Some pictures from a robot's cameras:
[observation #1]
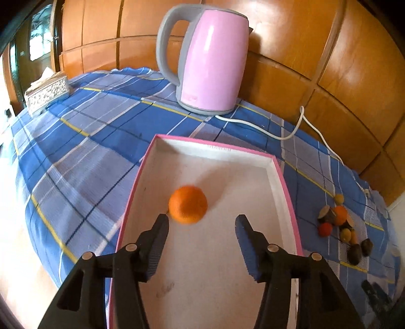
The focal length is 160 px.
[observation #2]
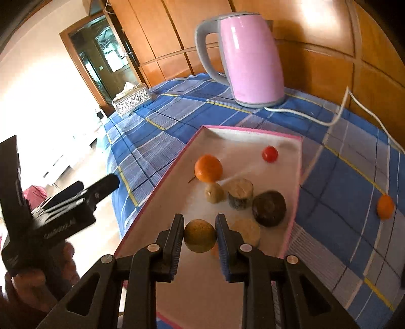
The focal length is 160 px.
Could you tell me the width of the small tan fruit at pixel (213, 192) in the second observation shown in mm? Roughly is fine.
Just about 25 mm.
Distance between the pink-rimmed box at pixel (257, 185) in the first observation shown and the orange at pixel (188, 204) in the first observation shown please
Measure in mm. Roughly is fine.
122 mm
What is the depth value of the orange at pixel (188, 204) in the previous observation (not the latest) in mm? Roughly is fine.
145 mm or so.
